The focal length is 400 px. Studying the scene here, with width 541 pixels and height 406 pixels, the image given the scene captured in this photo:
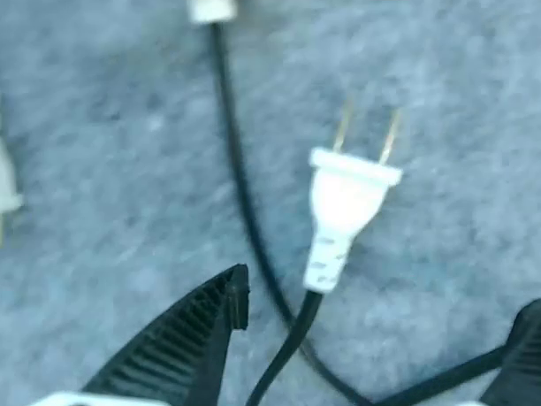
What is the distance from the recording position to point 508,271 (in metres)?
0.114

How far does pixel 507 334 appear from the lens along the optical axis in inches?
4.36

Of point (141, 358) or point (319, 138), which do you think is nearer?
point (141, 358)

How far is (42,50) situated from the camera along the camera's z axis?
0.126 meters

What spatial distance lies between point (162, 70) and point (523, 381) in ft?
0.393

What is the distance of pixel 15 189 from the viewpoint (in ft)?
0.461

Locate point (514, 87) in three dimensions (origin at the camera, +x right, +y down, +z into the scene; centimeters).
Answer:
(6.2, -3.0, 10.1)

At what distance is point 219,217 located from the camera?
0.419ft

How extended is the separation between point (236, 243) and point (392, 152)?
56mm

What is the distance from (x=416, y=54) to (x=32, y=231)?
0.139m

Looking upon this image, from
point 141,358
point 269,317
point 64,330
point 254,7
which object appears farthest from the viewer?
point 64,330

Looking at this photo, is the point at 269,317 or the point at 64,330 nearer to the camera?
the point at 269,317

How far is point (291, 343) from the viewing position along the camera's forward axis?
133mm

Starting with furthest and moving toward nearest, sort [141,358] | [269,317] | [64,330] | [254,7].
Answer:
[64,330] → [269,317] → [254,7] → [141,358]

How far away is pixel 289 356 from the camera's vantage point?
0.441ft

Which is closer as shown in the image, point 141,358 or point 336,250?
point 141,358

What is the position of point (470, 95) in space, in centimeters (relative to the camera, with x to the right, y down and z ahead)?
(5.2, -2.8, 10.4)

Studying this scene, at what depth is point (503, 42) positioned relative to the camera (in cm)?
9.9

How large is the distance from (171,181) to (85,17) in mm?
54

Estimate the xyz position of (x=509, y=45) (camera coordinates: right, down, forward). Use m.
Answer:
(0.060, -0.039, 0.099)

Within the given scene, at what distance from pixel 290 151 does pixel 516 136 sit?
0.198 feet

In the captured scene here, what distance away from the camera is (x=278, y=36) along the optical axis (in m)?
0.110

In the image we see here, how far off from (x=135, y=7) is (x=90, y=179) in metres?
0.056
